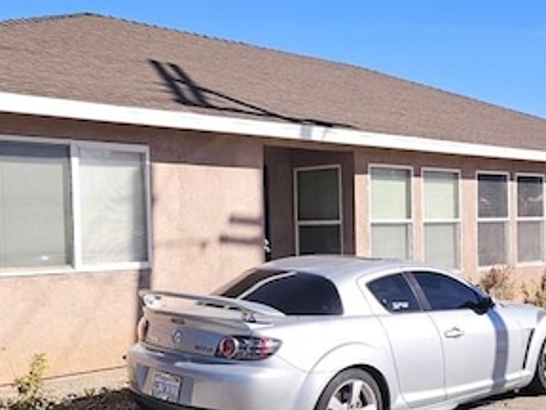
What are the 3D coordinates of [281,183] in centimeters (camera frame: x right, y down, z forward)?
(15, -34, 1333)

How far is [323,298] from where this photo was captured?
20.8 ft

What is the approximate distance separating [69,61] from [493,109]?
11.6 metres

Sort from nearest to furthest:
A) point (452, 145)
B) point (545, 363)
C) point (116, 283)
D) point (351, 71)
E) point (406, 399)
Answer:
point (406, 399) < point (545, 363) < point (116, 283) < point (452, 145) < point (351, 71)

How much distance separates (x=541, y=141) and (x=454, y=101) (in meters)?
3.20

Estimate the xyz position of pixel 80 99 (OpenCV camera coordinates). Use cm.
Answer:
(-193, -106, 896)

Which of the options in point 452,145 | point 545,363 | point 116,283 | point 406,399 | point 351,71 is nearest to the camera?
point 406,399

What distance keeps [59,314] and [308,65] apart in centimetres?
949

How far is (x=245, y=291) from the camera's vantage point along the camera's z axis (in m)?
6.69

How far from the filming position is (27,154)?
9122 millimetres

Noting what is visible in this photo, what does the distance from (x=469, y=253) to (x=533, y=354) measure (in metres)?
6.36

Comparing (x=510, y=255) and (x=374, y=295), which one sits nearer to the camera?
(x=374, y=295)

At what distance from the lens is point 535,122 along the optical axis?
1922 cm

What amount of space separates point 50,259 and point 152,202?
136 centimetres

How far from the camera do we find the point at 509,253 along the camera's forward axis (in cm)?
1473

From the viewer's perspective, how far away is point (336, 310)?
246 inches

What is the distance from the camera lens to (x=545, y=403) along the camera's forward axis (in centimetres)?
759

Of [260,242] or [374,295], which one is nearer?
[374,295]

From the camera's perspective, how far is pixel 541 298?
1413 cm

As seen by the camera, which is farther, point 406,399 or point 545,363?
point 545,363

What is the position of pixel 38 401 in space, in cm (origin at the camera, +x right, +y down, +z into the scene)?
(-202, 172, 752)

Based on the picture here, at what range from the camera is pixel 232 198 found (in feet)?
35.2

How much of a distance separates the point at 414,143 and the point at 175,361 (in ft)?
23.2
